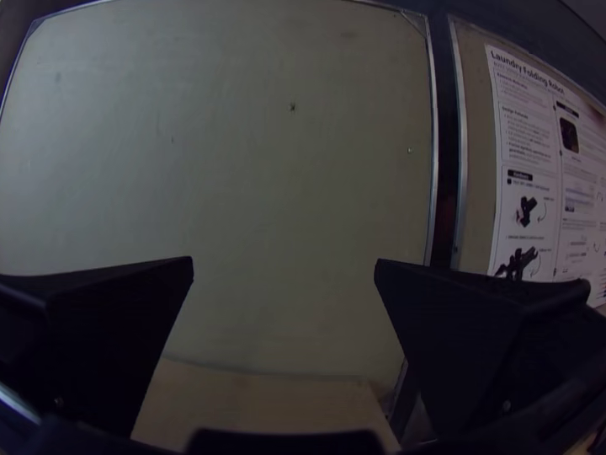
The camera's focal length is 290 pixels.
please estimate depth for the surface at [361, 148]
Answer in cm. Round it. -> roughly 67 cm
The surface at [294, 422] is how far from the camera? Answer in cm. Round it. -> roughly 49 cm
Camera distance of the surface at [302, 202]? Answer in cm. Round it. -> roughly 66 cm
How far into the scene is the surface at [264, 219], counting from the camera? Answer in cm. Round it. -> roughly 66 cm
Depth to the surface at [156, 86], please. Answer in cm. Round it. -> roughly 62 cm
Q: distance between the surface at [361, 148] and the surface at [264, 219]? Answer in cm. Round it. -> roughly 28 cm
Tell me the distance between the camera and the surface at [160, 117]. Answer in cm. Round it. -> roughly 63 cm
